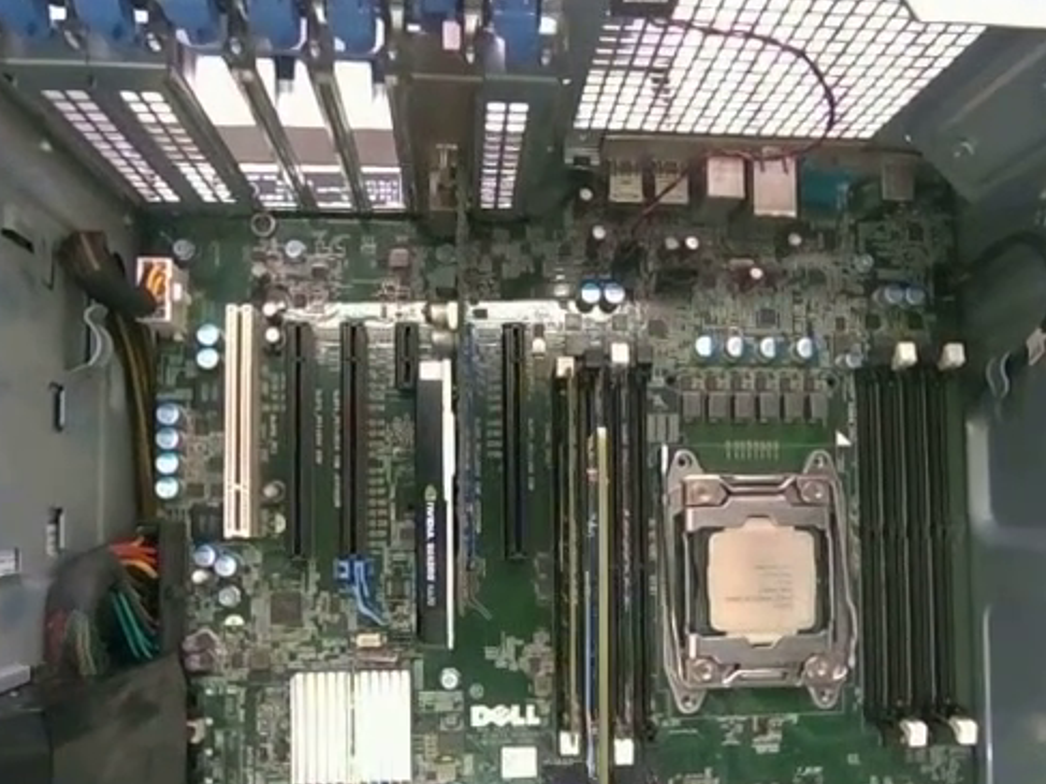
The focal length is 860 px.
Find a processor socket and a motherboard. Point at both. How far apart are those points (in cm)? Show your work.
Processor socket: at (754, 544), depth ~ 33.3 cm
Motherboard: at (520, 490), depth ~ 32.5 cm
Gap in the image plane ~ 9.4 cm
Depth gap = 33.3 - 32.5 = 0.8 cm
Total distance = sqrt(gap in the image plane**2 + depth gap**2) = sqrt(9.4**2 + 0.8**2) = 9.4 cm
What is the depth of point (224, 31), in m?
0.217
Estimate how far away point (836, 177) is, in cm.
33.6
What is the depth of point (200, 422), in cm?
32.1
